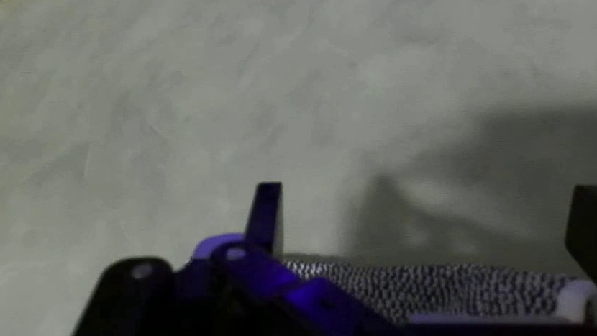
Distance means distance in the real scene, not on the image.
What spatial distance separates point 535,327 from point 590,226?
0.065 m

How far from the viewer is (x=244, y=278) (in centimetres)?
10.8

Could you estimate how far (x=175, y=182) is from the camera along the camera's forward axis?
34.2 cm

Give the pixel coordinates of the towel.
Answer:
[424,289]

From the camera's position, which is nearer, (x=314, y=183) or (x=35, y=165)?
(x=314, y=183)

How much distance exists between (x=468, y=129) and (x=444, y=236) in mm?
54

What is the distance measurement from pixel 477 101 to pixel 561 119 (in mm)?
39

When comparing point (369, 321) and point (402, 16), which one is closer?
point (369, 321)

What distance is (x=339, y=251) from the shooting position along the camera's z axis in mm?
261

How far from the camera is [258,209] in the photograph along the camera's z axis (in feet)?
0.457

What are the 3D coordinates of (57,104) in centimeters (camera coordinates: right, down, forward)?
(-20.3, -5.4, 45.9)

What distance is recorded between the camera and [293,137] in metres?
0.305

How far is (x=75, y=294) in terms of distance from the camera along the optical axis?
351 millimetres

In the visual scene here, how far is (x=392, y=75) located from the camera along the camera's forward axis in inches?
11.24

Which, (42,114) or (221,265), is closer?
(221,265)

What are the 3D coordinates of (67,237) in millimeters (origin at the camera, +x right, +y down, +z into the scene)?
(-159, 47, 379)

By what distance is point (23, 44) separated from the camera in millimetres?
542

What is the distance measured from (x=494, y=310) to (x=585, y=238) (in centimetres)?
5.3
